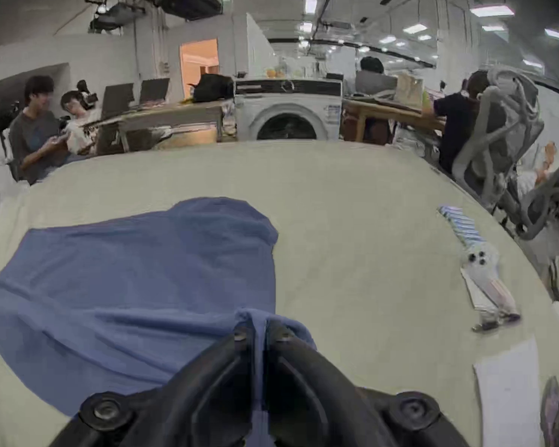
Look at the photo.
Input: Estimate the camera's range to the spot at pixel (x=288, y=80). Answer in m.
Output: Roughly 0.954 m.
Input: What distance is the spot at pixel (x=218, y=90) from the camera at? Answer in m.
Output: Depth: 0.954 m.
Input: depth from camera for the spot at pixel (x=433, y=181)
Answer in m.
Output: That's 0.568 m.
